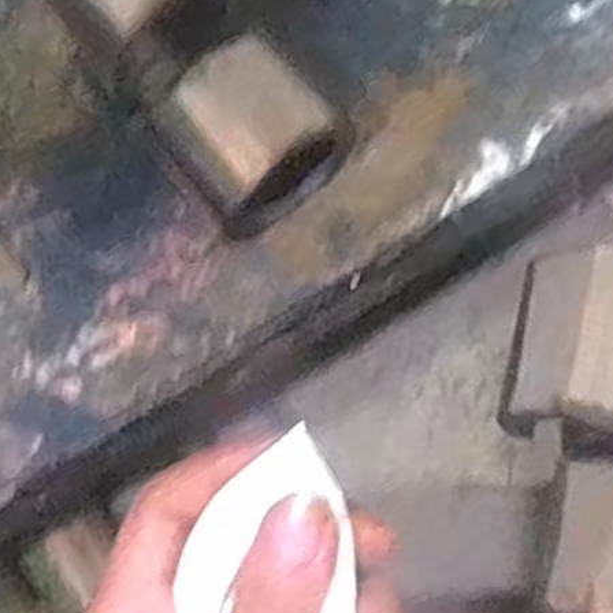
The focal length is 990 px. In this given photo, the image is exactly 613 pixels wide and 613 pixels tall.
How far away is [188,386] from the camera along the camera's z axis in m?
0.455

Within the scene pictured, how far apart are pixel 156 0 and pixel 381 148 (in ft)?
0.480

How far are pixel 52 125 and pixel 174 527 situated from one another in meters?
0.263

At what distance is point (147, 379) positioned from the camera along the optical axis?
1.493 feet

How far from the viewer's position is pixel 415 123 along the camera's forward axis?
1.597 feet

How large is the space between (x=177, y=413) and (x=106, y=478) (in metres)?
0.042

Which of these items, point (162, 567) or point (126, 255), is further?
point (126, 255)

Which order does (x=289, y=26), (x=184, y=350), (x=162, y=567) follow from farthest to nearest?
(x=289, y=26)
(x=184, y=350)
(x=162, y=567)

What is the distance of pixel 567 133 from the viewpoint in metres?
0.480

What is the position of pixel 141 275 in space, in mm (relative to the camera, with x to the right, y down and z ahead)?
(-78, -15, 470)

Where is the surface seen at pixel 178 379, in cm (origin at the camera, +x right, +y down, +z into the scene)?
(-5.8, 3.3, 45.5)

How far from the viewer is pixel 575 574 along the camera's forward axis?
0.355 meters

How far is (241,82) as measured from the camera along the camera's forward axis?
0.427m

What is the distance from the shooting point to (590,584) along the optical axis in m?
0.348

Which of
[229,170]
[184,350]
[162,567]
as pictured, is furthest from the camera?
[184,350]

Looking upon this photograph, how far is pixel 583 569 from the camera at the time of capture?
353 mm

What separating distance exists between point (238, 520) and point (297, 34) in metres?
0.300

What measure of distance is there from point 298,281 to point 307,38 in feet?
0.427

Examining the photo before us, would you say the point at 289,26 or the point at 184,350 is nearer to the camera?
the point at 184,350

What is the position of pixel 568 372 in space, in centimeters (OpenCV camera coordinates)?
(8.5, 2.1, 32.4)

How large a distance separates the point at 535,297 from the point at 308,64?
0.208 m

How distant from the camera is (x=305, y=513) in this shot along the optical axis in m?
0.275
